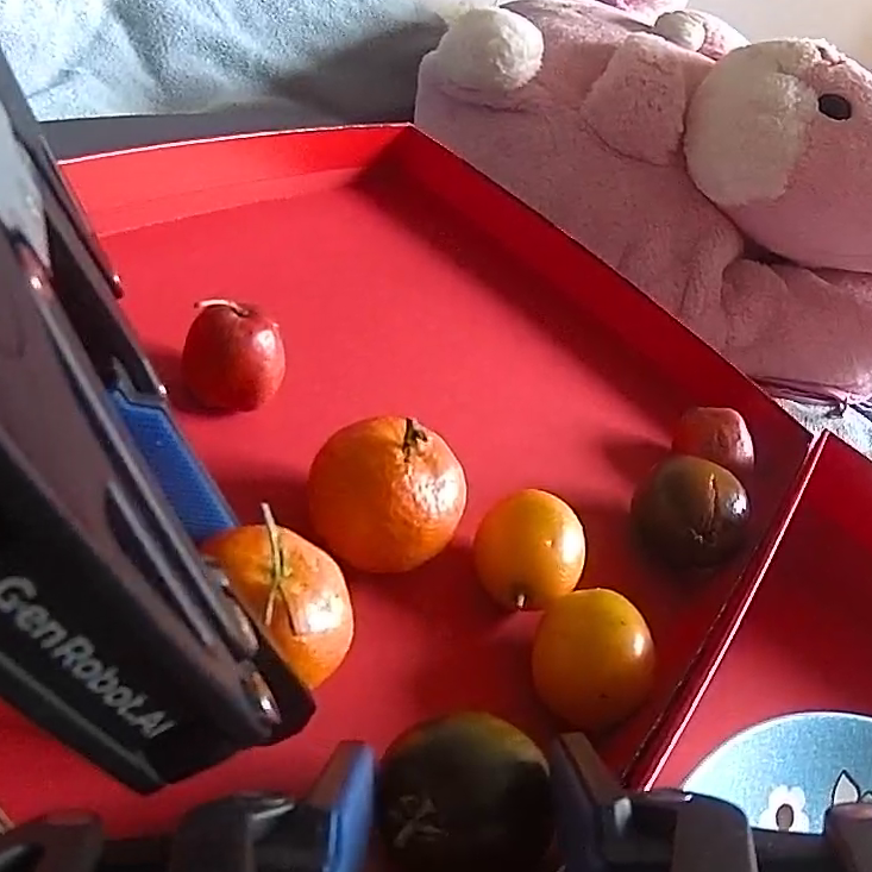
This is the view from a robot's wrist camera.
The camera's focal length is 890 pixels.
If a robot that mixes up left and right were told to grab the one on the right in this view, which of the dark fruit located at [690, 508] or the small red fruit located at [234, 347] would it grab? The small red fruit
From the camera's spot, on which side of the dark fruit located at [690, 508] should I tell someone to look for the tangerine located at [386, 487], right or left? Left
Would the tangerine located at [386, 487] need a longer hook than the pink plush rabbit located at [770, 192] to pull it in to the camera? No
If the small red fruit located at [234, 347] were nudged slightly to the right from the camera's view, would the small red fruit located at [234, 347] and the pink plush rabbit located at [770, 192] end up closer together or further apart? Closer together
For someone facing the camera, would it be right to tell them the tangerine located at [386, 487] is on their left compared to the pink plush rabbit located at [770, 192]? No
